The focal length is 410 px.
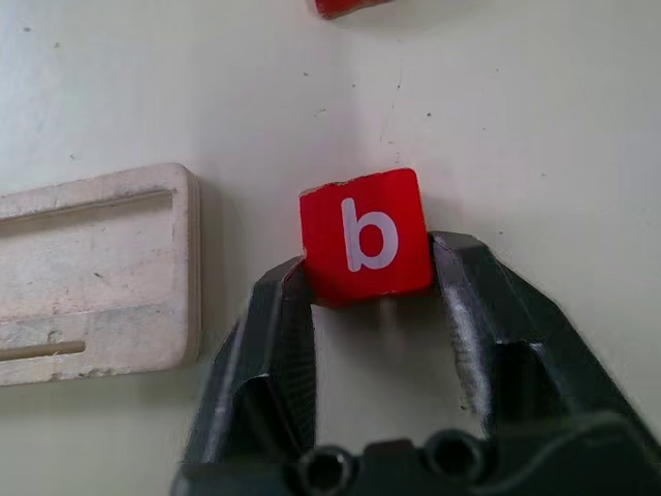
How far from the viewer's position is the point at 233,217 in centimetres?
11.7

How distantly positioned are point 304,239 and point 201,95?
0.209 feet

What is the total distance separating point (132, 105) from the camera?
13.3 cm

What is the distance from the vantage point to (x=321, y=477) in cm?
6.3

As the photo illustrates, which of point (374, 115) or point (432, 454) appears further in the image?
point (374, 115)

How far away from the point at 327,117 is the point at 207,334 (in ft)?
0.23

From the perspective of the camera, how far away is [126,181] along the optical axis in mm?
113

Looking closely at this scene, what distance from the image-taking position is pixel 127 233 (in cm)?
11.6

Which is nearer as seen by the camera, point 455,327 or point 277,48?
point 455,327

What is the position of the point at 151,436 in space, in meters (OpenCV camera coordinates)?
(-0.046, 0.050, 0.107)

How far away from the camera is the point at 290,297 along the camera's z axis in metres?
0.09

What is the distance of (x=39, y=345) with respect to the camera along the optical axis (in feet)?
0.35

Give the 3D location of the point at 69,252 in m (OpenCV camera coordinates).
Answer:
(-0.074, 0.001, 0.118)

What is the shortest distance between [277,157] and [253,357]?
0.07 m

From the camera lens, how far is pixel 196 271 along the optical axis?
0.365 feet

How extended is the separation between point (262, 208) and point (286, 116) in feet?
0.10

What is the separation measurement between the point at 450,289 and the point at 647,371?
55mm

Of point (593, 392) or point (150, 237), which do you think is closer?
point (593, 392)

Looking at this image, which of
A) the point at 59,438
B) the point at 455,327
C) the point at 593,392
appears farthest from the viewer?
the point at 59,438

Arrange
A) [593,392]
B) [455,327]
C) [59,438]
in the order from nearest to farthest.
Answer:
[593,392]
[455,327]
[59,438]

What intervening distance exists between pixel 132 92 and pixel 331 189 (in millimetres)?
81

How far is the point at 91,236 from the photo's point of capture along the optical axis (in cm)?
11.8

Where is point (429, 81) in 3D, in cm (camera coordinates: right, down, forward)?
(3.0, -4.9, 11.8)
